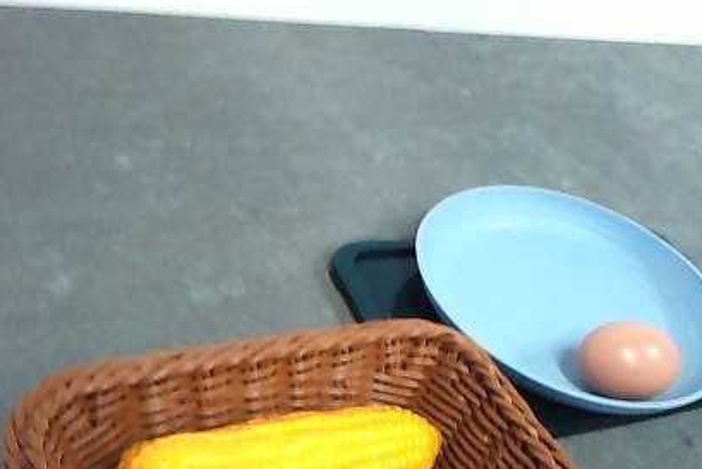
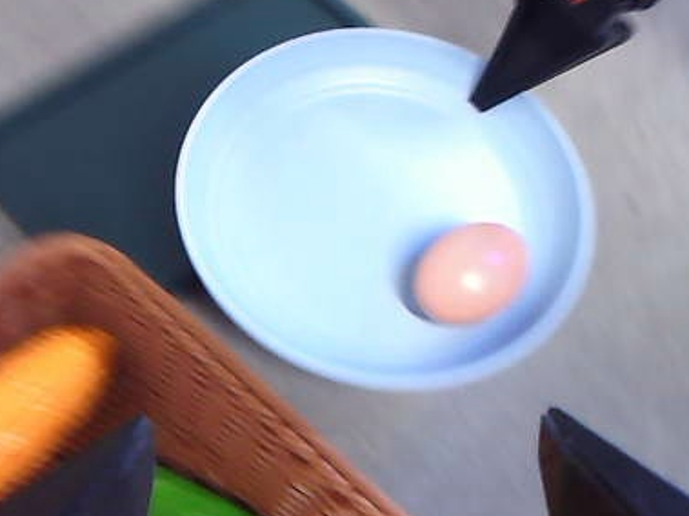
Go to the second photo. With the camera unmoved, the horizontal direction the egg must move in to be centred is left.
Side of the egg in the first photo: right.
